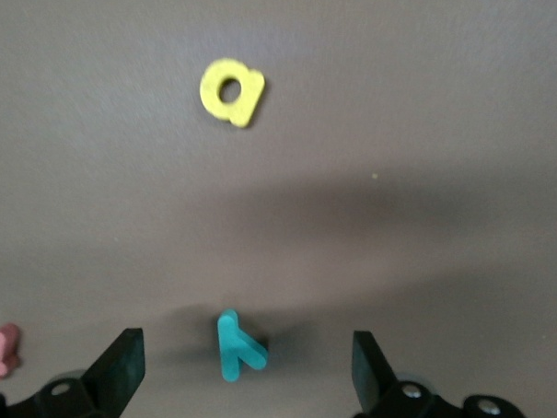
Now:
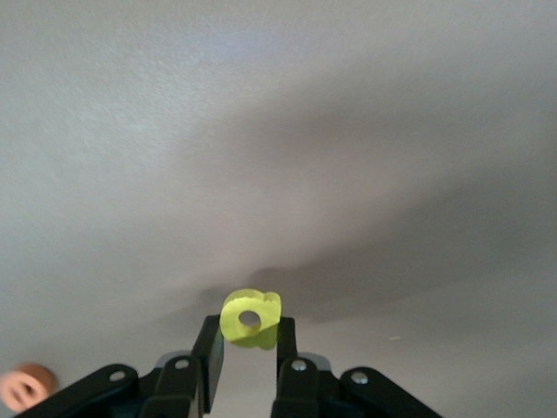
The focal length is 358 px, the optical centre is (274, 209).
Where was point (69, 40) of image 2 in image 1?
out of view
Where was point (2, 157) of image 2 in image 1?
out of view
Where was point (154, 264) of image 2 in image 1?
[118, 37]
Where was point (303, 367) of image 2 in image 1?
on the gripper
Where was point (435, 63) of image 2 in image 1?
out of view
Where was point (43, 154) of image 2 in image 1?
out of view
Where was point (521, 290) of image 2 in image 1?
[531, 137]
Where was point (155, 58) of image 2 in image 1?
out of view
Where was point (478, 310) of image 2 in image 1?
[479, 156]
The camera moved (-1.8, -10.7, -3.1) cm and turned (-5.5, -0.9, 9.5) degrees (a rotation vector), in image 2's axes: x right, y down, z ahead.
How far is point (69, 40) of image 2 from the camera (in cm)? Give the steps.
Match in image 1: out of view, so can't triangulate
Depth by eye ≈ 15.5 cm
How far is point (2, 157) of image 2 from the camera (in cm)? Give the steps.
Match in image 1: out of view, so can't triangulate
Depth by eye ≈ 16.9 cm
